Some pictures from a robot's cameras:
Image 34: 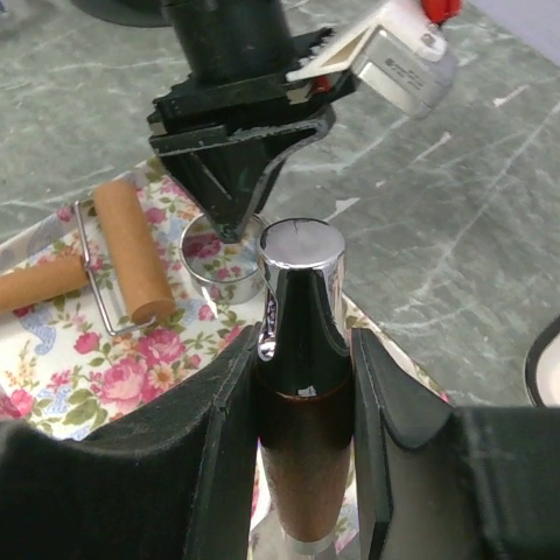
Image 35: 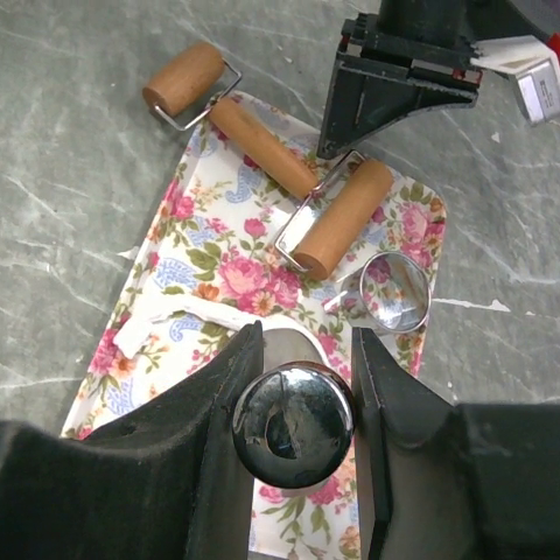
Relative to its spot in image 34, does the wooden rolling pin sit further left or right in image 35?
Right
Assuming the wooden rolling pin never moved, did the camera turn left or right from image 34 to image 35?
Left
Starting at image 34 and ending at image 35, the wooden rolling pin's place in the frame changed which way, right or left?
Right
